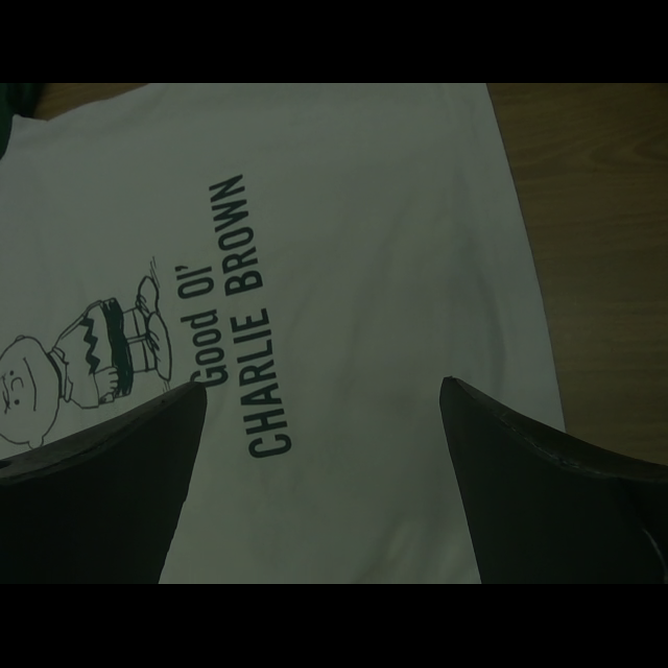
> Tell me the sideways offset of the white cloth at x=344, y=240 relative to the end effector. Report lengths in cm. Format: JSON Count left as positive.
{"left_cm": -1.2}
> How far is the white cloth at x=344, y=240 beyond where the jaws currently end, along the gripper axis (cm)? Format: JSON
{"result_cm": 15.1}
